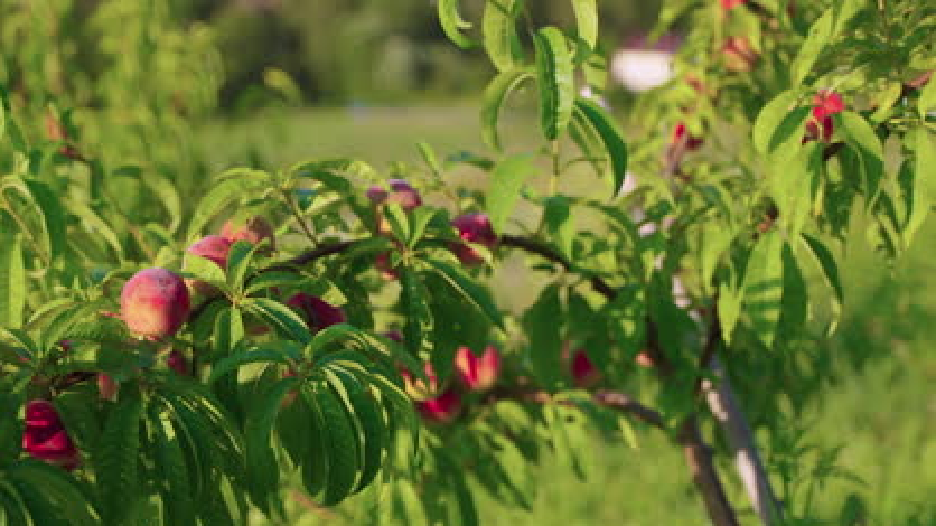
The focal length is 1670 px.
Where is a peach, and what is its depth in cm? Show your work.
Location: (155, 303)
Edges: (133, 332), (175, 276)
Span in the image = sqrt((175 - 133)**2 + (332 - 276)**2) = 70 px
Real span ~ 5.5 cm
Distance = focal length * real span / span in the image = 1670 * 5.5 / 70 = 131.2 cm
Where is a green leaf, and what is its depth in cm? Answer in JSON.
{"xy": [175, 484], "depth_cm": 121.2}
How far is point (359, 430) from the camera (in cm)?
120.5
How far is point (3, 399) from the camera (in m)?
1.19
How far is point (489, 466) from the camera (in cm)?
183.6
